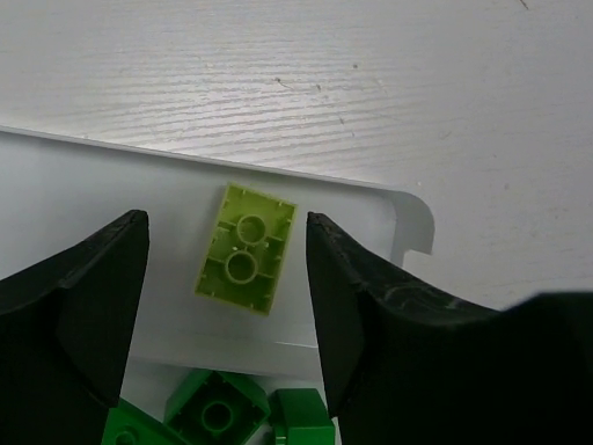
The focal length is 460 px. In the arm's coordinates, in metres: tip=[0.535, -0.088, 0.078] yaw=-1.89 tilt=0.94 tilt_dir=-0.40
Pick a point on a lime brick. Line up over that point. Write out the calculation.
Lime brick: pixel (244, 265)
Where the gripper would land: (219, 216)
Gap right in the image ≈ 0.011 m
Gap up in the image ≈ -0.020 m
Image right, in the arm's axes = (cos(yaw), sin(yaw)) = (cos(-1.89), sin(-1.89)) = (-0.314, -0.949)
Image up, in the arm's axes = (-sin(yaw), cos(yaw)) = (0.949, -0.314)
Move = gap right * image right + gap up * image up = 0.011 * (-0.314, -0.949) + (-0.020) * (0.949, -0.314) = (-0.022, -0.004) m
Goal = tip + move = (0.535, -0.088) + (-0.022, -0.004) = (0.513, -0.092) m
Distance to move = sqrt((-0.022)^2 + (-0.004)^2) = 0.022 m
Lined up to begin with (within 0.02 m)? 0.022 >= 0.02, so no
